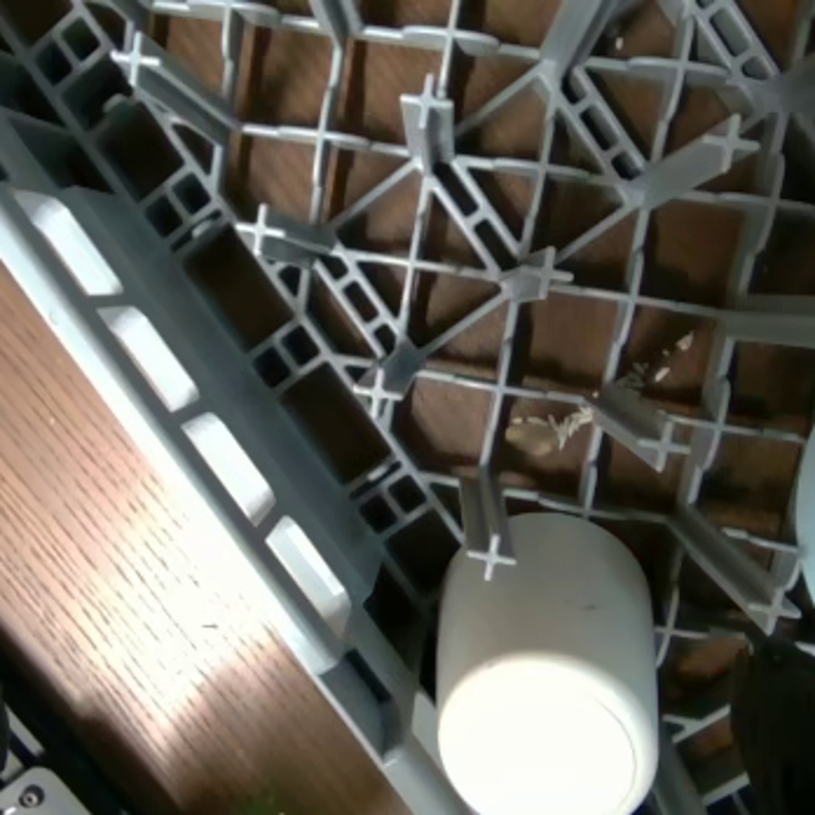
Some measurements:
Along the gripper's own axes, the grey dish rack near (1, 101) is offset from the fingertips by 116mm to the left, 58mm up and 196mm forward.
